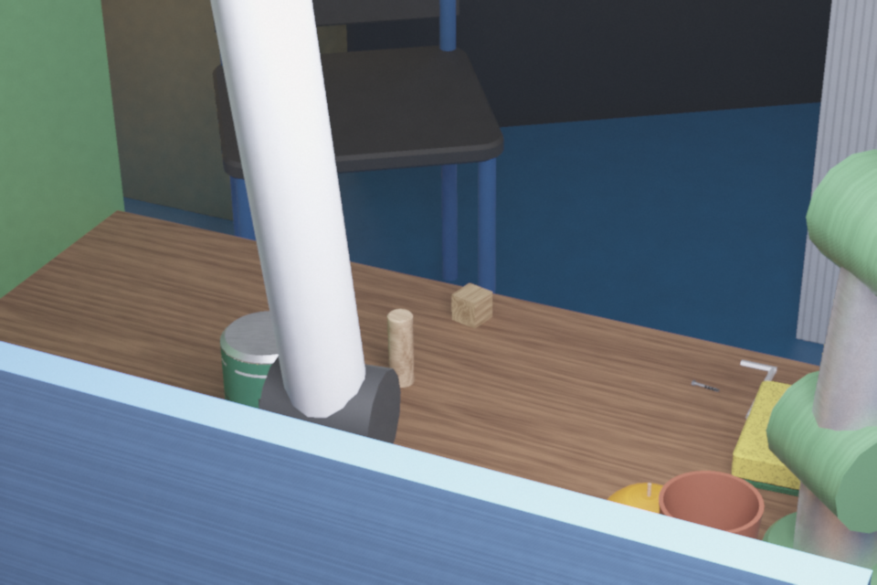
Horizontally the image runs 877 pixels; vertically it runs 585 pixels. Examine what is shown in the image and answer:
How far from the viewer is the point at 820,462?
1.171 meters

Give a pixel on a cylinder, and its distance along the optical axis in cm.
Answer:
[401, 345], 147.4 cm

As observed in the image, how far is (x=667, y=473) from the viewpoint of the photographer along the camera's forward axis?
4.548ft

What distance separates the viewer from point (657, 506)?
1239 mm

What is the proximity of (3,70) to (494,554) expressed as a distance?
97.4 cm

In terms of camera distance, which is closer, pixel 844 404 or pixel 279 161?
pixel 279 161

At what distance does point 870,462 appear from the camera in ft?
3.790

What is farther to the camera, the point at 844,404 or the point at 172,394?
the point at 844,404

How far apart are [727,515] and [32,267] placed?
2.514 ft

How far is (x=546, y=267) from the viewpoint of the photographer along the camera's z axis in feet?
10.949

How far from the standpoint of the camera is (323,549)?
782 mm

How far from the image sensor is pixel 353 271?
1670 mm

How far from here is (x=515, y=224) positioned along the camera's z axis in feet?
11.440

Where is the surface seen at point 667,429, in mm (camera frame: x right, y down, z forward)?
(186, 111, 1439)

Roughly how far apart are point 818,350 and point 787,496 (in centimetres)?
176.0

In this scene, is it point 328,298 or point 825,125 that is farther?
point 825,125

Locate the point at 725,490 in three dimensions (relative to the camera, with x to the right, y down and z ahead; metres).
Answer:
(0.194, 0.134, 1.194)

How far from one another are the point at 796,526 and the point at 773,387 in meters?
0.220
